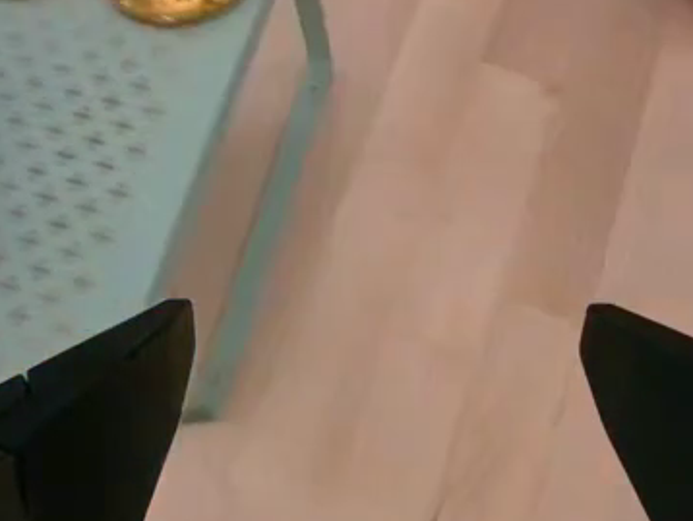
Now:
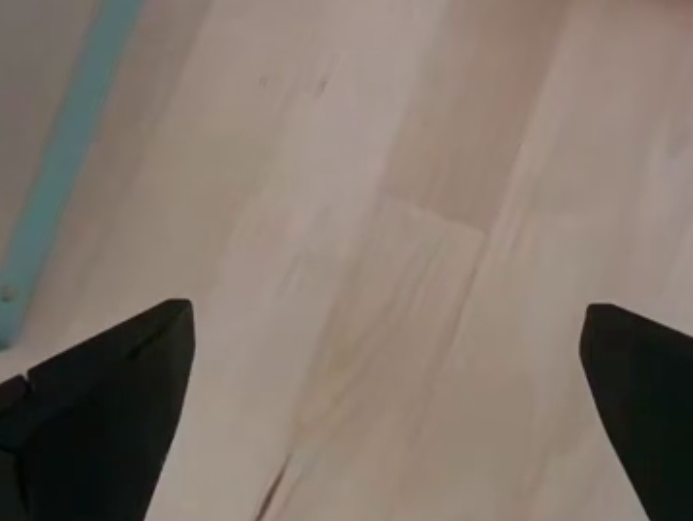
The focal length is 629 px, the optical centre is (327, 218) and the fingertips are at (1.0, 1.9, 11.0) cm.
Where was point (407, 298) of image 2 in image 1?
[525, 379]
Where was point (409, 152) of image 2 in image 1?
[519, 267]
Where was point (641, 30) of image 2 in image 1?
[689, 168]
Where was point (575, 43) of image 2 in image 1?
[640, 180]
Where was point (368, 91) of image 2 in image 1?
[484, 223]
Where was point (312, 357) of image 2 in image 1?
[454, 429]
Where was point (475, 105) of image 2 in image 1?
[567, 229]
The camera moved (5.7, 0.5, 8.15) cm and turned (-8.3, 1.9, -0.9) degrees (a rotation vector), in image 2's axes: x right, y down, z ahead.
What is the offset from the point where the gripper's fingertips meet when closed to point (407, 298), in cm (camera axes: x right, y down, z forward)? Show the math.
Same point in image 1: (525, 379)
Lens distortion: small
Without the rotation = (525, 379) rotated by (8.3, -1.9, 0.9) degrees = (496, 286)
Disparity in x = 496 − 407 = 89 px
Pixels from centre = 496 − 327 = 169 px
Depth = (focal length × move right − pixels from centre × move ahead) / disparity = (629 × 5.7 − 169 × 8.15) / 89 = (3585.3 − 1377.35) / 89 = 2207.95 / 89 = 24.8 cm
Right of the camera = (x − centre x) × depth / focal length = (407 − 327) × 24.8 / 629 = 3.2 cm
Down from the camera = (y − centre y) × depth / focal length = (298 − 218) × 24.8 / 629 = 3.2 cm
From the fingertips = (right, down, depth) − fingertips = (3.2, 3.2, 24.8) − (1.0, 1.9, 11.0) = (2.2, 1.3, 13.8) cm
Would closing now pinch that exact spot? no
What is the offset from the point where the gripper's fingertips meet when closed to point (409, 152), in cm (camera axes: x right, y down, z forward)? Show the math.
Same point in image 1: (519, 267)
Lens distortion: small
Without the rotation = (519, 267) rotated by (8.3, -1.9, 0.9) degrees = (496, 179)
Disparity in x = 496 − 409 = 87 px
Pixels from centre = 496 − 327 = 169 px
Depth = (focal length × move right − pixels from centre × move ahead) / disparity = (629 × 5.7 − 169 × 8.15) / 87 = (3585.3 − 1377.35) / 87 = 2207.95 / 87 = 25.4 cm
Right of the camera = (x − centre x) × depth / focal length = (409 − 327) × 25.4 / 629 = 3.3 cm
Down from the camera = (y − centre y) × depth / focal length = (152 − 218) × 25.4 / 629 = -2.7 cm
From the fingertips = (right, down, depth) − fingertips = (3.3, -2.7, 25.4) − (1.0, 1.9, 11.0) = (2.3, -4.6, 14.4) cm
Would closing now pinch that exact spot? no
